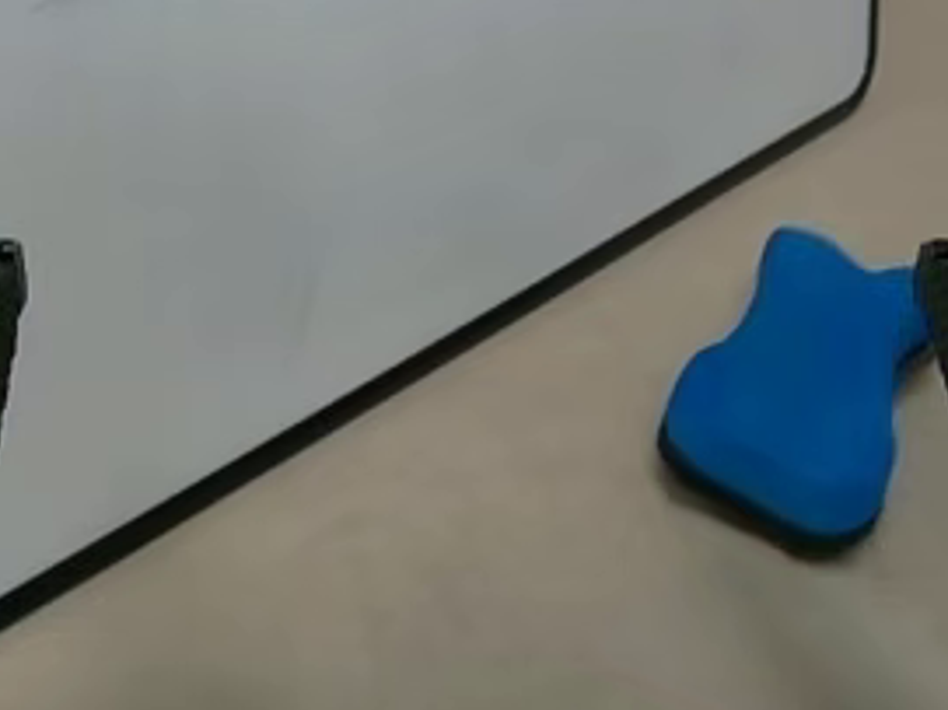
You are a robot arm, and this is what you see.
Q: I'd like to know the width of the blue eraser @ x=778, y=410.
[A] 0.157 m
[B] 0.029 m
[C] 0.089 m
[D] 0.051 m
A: B
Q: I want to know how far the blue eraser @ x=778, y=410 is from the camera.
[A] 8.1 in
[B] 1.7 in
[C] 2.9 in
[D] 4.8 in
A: A
